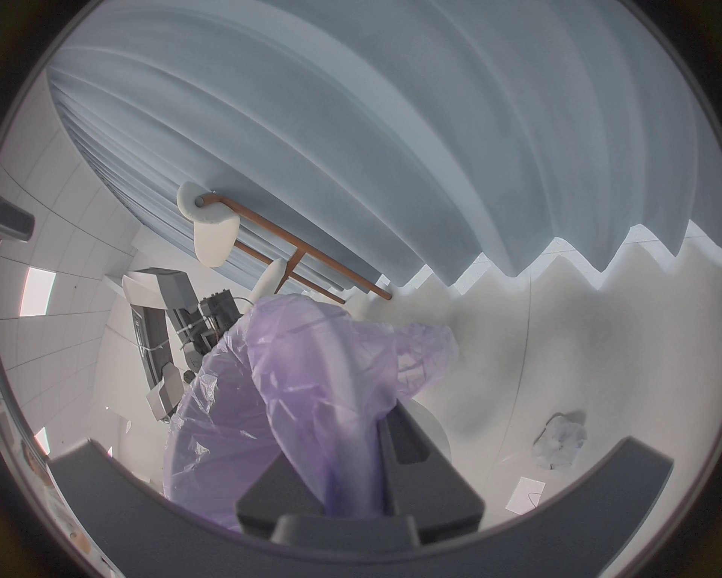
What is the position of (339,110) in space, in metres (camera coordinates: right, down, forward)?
(-0.035, -0.309, 0.261)

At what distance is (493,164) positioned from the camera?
0.219 m

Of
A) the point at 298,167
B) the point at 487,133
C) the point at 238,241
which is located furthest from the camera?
the point at 238,241

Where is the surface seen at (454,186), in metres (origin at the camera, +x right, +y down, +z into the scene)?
(0.174, -0.189, 0.310)

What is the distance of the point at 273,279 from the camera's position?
50.3cm

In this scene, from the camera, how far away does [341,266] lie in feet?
2.074

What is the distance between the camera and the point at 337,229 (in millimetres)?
541

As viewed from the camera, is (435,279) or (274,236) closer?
(435,279)

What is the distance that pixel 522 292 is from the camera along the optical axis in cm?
37.3

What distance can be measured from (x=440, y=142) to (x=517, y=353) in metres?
0.417

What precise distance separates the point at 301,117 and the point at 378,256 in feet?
1.418

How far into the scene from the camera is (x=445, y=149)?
0.705ft

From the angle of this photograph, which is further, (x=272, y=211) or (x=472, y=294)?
(x=272, y=211)

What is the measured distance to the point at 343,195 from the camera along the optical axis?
0.488 m

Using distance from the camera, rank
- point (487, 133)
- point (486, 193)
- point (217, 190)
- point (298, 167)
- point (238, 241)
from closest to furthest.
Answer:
point (487, 133) → point (486, 193) → point (298, 167) → point (217, 190) → point (238, 241)

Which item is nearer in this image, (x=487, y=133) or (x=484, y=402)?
(x=487, y=133)

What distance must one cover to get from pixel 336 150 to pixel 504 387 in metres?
0.564

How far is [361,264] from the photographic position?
0.769m

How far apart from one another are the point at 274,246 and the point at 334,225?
0.423 metres

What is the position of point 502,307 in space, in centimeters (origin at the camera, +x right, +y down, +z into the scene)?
(34.2, 4.2, 40.1)

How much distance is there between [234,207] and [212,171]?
19.6 centimetres

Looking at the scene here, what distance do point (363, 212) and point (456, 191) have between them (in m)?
0.269

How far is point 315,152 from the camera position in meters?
0.298
